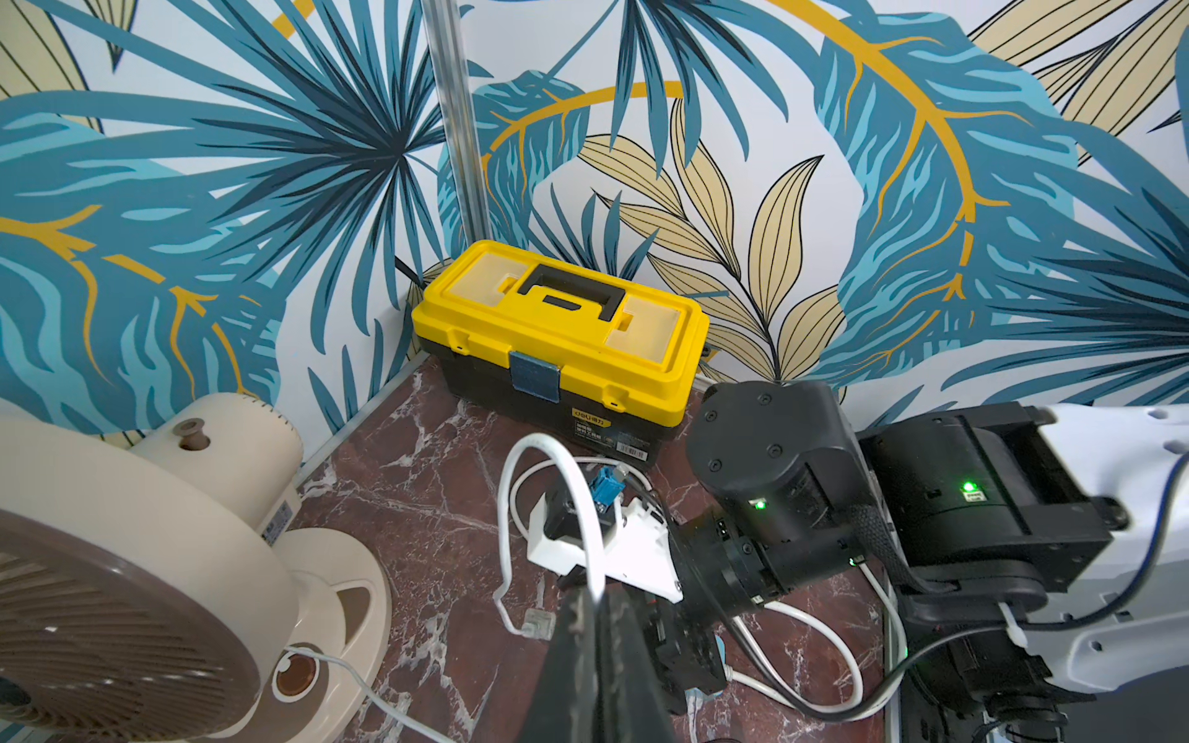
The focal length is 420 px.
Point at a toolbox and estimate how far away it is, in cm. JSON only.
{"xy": [567, 347], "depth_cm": 46.8}
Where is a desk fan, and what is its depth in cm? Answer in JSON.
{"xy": [163, 586], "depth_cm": 20.1}
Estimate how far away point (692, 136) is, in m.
0.507
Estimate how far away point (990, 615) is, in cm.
19.0
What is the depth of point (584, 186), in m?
0.612
